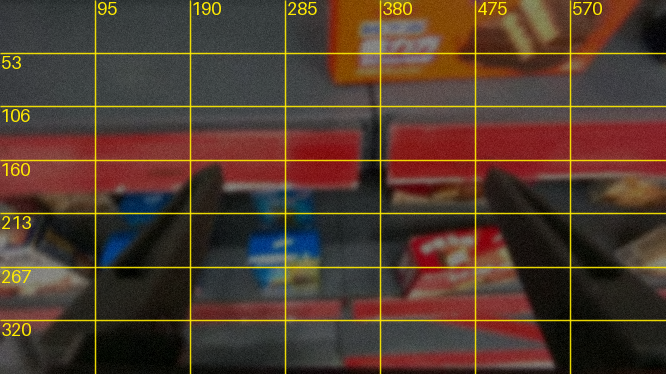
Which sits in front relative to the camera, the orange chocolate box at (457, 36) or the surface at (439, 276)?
The orange chocolate box at (457, 36)
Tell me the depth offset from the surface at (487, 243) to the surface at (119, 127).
-27.0 cm
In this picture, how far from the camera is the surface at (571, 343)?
7.9 cm
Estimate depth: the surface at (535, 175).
23.2 cm
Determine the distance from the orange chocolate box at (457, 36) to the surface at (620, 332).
18.1 cm
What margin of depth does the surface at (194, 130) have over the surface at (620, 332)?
14.9 cm
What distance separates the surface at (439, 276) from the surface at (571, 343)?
41.5 cm
